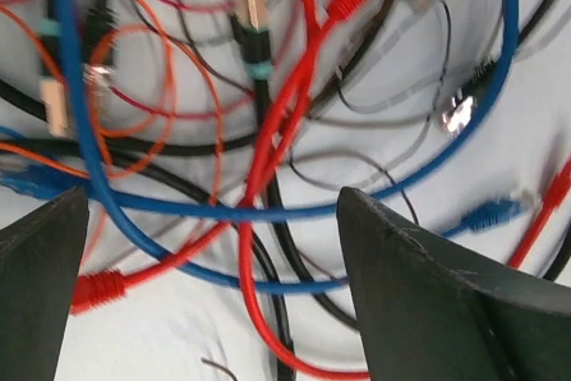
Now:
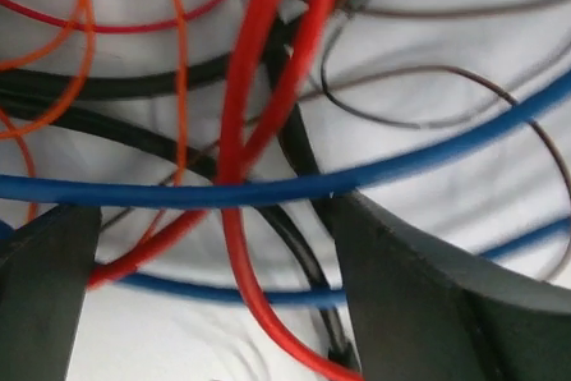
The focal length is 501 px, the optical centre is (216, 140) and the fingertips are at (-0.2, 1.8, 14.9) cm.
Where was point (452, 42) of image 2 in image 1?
[358, 140]
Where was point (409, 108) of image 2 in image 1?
[333, 176]
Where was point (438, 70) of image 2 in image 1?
[350, 156]
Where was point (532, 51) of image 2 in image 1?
[397, 149]
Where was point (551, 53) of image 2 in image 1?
[408, 151]
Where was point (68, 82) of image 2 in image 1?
[152, 145]
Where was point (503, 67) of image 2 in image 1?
[383, 156]
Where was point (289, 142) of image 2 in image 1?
[269, 190]
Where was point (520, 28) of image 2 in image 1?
[392, 136]
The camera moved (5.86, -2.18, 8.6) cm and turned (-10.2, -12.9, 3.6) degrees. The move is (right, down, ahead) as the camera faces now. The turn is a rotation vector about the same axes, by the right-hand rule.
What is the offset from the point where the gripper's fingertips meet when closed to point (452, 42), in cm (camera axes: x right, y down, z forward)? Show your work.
In image 1: (358, 140)
Lens distortion: small
Corrected for the turn = (358, 140) rotated by (10.2, 12.9, -3.6) degrees = (492, 31)
Parallax in x = 492 − 452 = 40 px
Pixels from centre = 492 − 216 = 276 px
Depth = (focal length × move right − pixels from centre × move ahead) ÷ parallax = (501 × 5.86 − 276 × 8.6) ÷ 40 = (2935.86 − 2373.6) ÷ 40 = 562.26 ÷ 40 = 14.1 cm
Right of the camera = (x − centre x) × depth ÷ focal length = (452 − 216) × 14.1 ÷ 501 = 6.6 cm
Down from the camera = (y − centre y) × depth ÷ focal length = (42 − 140) × 14.1 ÷ 501 = -2.8 cm
Offset = (right, down, depth) − fingertips = (6.6, -2.8, 14.1) − (-0.2, 1.8, 14.9) = (6.8, -4.6, -0.8) cm
Is that point where the fingertips would close? no
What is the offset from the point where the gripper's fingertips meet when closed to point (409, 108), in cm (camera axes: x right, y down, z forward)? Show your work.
In image 1: (333, 176)
Lens distortion: small
Corrected for the turn = (333, 176) rotated by (10.2, 12.9, -3.6) degrees = (461, 74)
Parallax in x = 461 − 409 = 52 px
Pixels from centre = 461 − 216 = 245 px
Depth = (focal length × move right − pixels from centre × move ahead) ÷ parallax = (501 × 5.86 − 245 × 8.6) ÷ 52 = (2935.86 − 2107) ÷ 52 = 828.86 ÷ 52 = 15.9 cm
Right of the camera = (x − centre x) × depth ÷ focal length = (409 − 216) × 15.9 ÷ 501 = 6.1 cm
Down from the camera = (y − centre y) × depth ÷ focal length = (108 − 140) × 15.9 ÷ 501 = -1.0 cm
Offset = (right, down, depth) − fingertips = (6.1, -1.0, 15.9) − (-0.2, 1.8, 14.9) = (6.3, -2.8, 1.0) cm
Is that point where the fingertips would close? no
